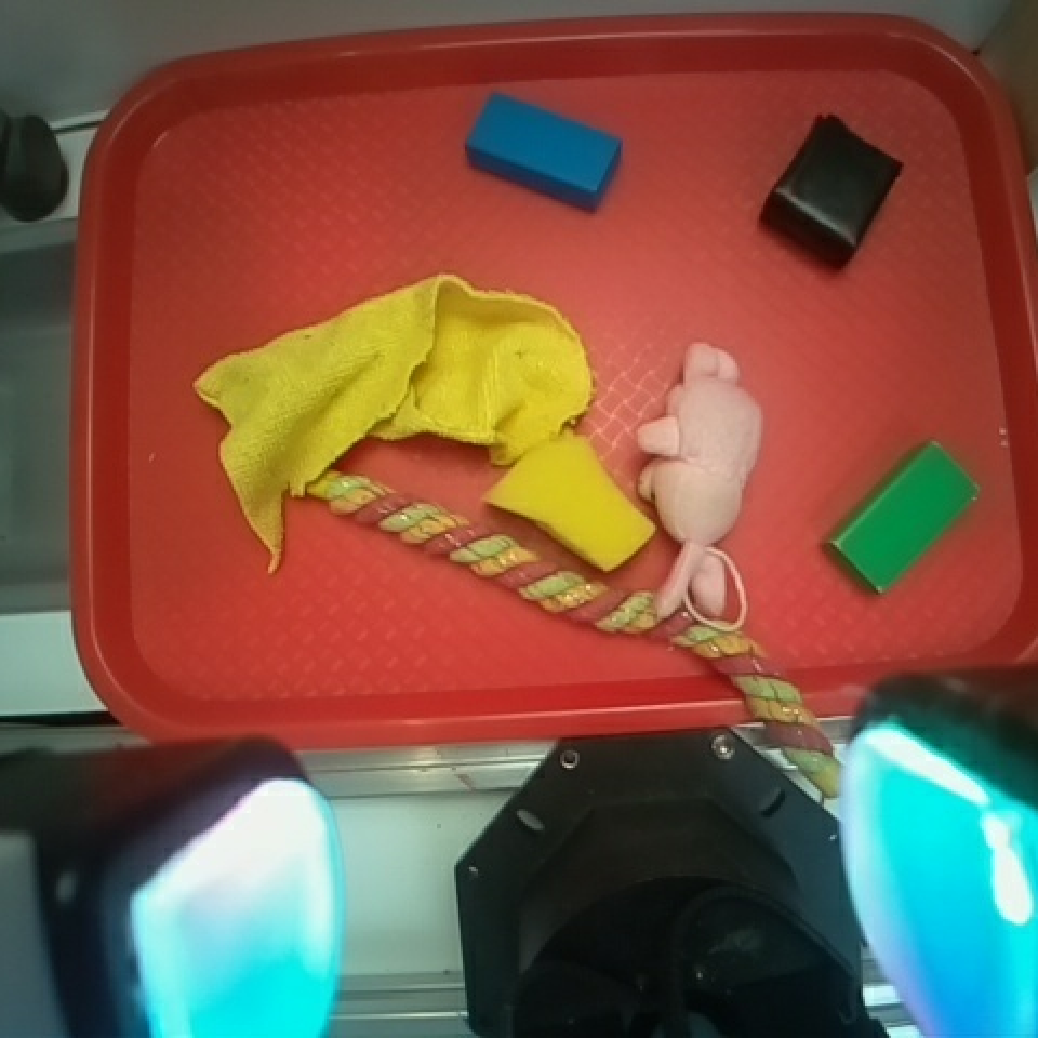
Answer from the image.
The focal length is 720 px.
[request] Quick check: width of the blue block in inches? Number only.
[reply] 1.3
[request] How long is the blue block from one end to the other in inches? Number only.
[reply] 2.4
